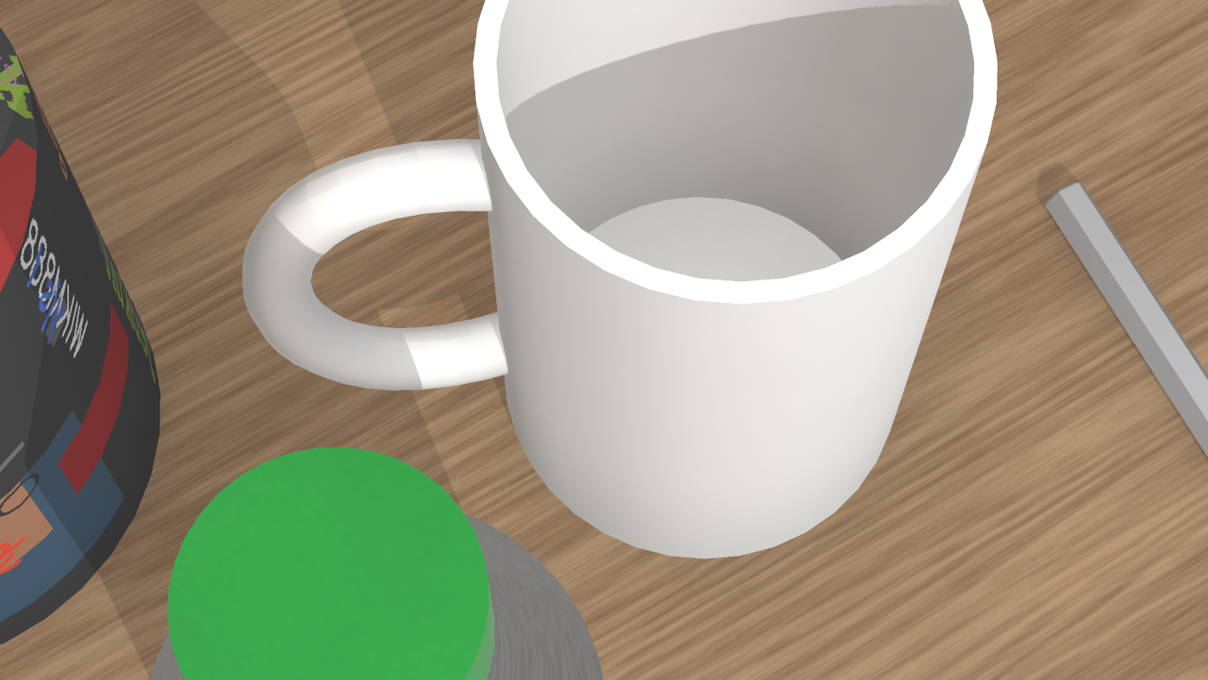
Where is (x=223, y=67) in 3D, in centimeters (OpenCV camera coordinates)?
(-6.9, -4.9, 42.6)

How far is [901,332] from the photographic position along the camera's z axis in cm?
32.8

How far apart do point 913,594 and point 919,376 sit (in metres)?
0.04

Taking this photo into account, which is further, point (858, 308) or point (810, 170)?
point (810, 170)

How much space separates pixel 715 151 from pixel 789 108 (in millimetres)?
24

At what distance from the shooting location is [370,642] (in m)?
0.22

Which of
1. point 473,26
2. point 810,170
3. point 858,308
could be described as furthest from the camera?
point 473,26

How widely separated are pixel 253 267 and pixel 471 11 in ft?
0.38

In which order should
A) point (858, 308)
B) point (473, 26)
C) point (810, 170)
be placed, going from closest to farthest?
point (858, 308) < point (810, 170) < point (473, 26)

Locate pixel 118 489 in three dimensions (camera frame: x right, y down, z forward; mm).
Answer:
(-77, 24, 375)

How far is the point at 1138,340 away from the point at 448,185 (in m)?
0.14

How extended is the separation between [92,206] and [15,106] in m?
0.11

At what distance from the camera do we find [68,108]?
16.65 inches

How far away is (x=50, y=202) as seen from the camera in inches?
12.41

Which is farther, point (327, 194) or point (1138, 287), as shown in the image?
point (1138, 287)

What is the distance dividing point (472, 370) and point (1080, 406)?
10.6cm

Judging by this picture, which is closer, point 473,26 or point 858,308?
point 858,308

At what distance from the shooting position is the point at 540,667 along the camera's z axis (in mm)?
250

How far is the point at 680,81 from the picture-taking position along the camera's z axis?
1.221ft

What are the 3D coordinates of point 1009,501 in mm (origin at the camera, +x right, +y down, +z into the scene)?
(68, 27, 395)

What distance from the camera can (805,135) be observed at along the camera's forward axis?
0.38 metres

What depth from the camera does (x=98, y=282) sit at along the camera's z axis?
34.6 cm

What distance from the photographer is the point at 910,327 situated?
0.33 metres
